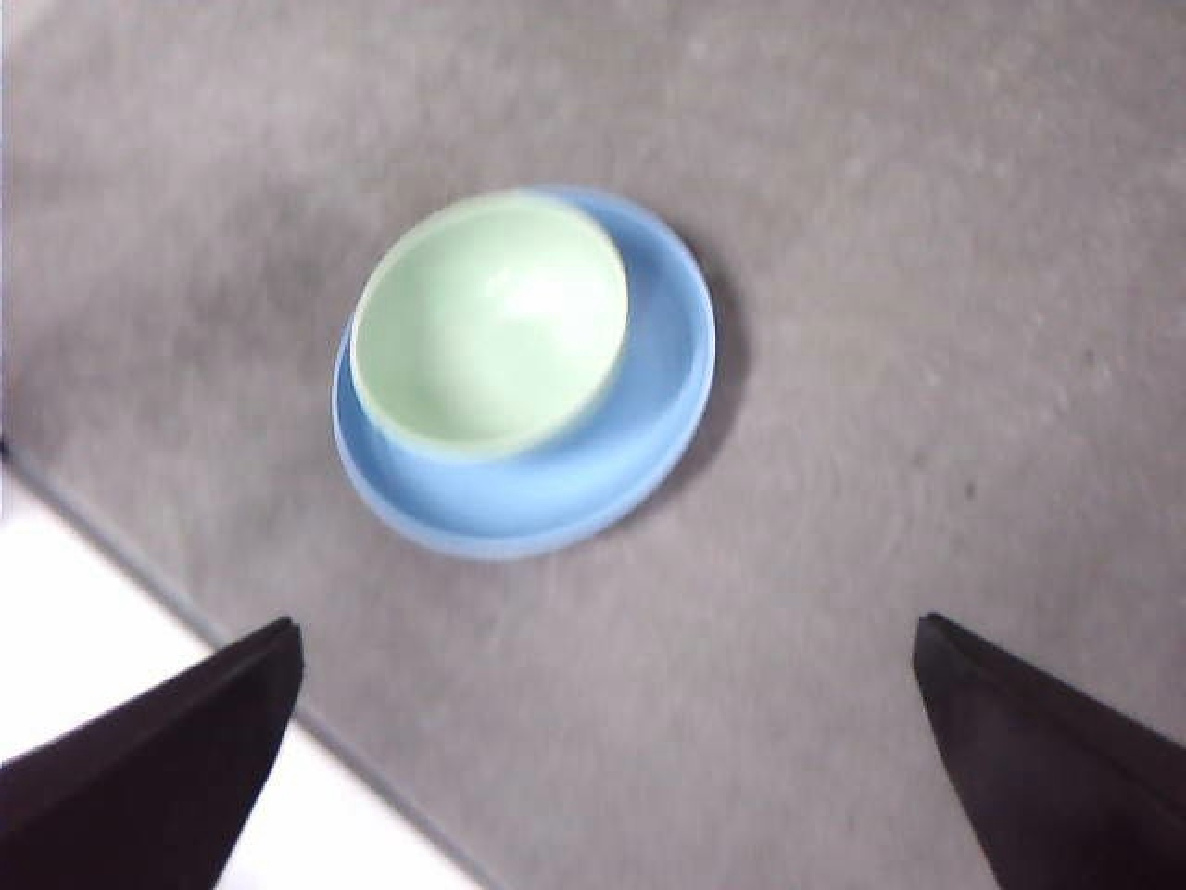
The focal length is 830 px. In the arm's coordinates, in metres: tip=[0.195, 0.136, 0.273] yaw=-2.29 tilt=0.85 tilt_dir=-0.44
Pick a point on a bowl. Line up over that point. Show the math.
Bowl: pixel (492, 325)
Where the gripper would land: (784, 765)
Gap right in the picture ≈ -0.130 m
Gap up in the picture ≈ 0.212 m
Picture right, in the arm's axes = (cos(yaw), sin(yaw)) = (cos(-2.29), sin(-2.29)) = (-0.659, -0.752)
Picture up, in the arm's axes = (-sin(yaw), cos(yaw)) = (0.752, -0.659)
Move = gap right · picture right + gap up · picture up = -0.130 · (-0.659, -0.752) + 0.212 · (0.752, -0.659) = (0.245, -0.042) m
New position = tip + move = (0.195, 0.136) + (0.245, -0.042) = (0.440, 0.094) m
Distance to move = √(0.245² + (-0.042)²) = 0.249 m
Lined up already (within 0.02 m)? 0.249 ≥ 0.02, so no
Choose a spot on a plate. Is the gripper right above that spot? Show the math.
Plate: pixel (649, 427)
Where the gripper would land: (784, 765)
Gap right in the picture ≈ -0.050 m
Gap up in the picture ≈ 0.150 m
Picture right, in the arm's axes = (cos(yaw), sin(yaw)) = (cos(-2.29), sin(-2.29)) = (-0.659, -0.752)
Picture up, in the arm's axes = (-sin(yaw), cos(yaw)) = (0.752, -0.659)
Move = gap right · picture right + gap up · picture up = -0.050 · (-0.659, -0.752) + 0.150 · (0.752, -0.659) = (0.146, -0.061) m
New position = tip + move = (0.195, 0.136) + (0.146, -0.061) = (0.341, 0.075) m
Distance to move = √(0.146² + (-0.061)²) = 0.158 m
Lined up (within 0.02 m)? 0.158 ≥ 0.02, so no
